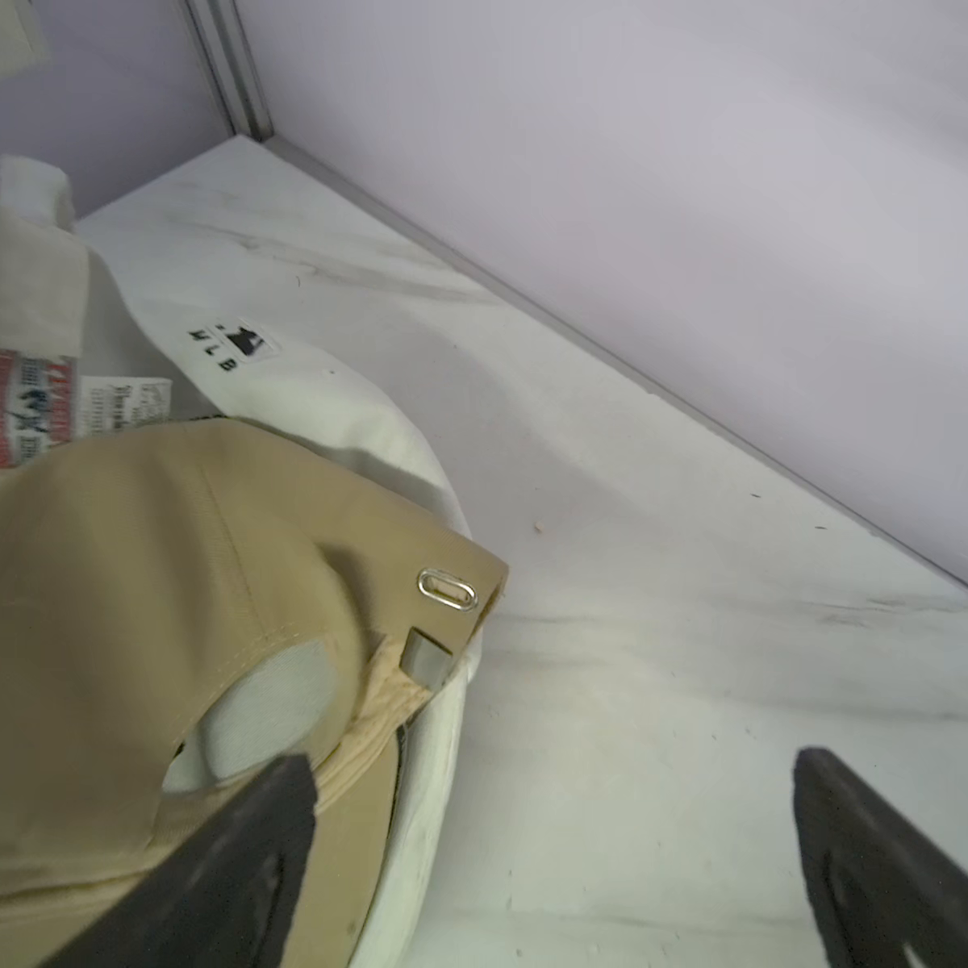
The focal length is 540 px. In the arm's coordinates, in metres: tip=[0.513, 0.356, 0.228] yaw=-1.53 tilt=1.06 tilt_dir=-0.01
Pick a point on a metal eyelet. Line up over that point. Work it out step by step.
Metal eyelet: at (448, 589)
Going straight down, the gripper lands at: (506, 834)
Offset right in the image ~ -0.029 m
Offset up in the image ~ 0.068 m
Image right, in the arm's axes = (cos(yaw), sin(yaw)) = (cos(-1.53), sin(-1.53)) = (0.041, -0.999)
Image up, in the arm's axes = (-sin(yaw), cos(yaw)) = (0.999, 0.041)
Move = offset right * image right + offset up * image up = -0.029 * (0.041, -0.999) + 0.068 * (0.999, 0.041) = (0.067, 0.032) m
New position = tip + move = (0.513, 0.356) + (0.067, 0.032) = (0.580, 0.388) m
Distance to move = sqrt(0.067**2 + 0.032**2) = 0.074 m
Lined up to begin with (within 0.02 m)? 0.074 >= 0.02, so no
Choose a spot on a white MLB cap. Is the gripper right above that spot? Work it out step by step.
White MLB cap: at (319, 395)
Going straight down, the gripper lands at: (506, 834)
Offset right in the image ~ -0.092 m
Offset up in the image ~ 0.144 m
Image right, in the arm's axes = (cos(yaw), sin(yaw)) = (cos(-1.53), sin(-1.53)) = (0.041, -0.999)
Image up, in the arm's axes = (-sin(yaw), cos(yaw)) = (0.999, 0.041)
Move = offset right * image right + offset up * image up = -0.092 * (0.041, -0.999) + 0.144 * (0.999, 0.041) = (0.140, 0.098) m
New position = tip + move = (0.513, 0.356) + (0.140, 0.098) = (0.653, 0.454) m
Distance to move = sqrt(0.140**2 + 0.098**2) = 0.171 m
Lined up (within 0.02 m)? 0.171 >= 0.02, so no
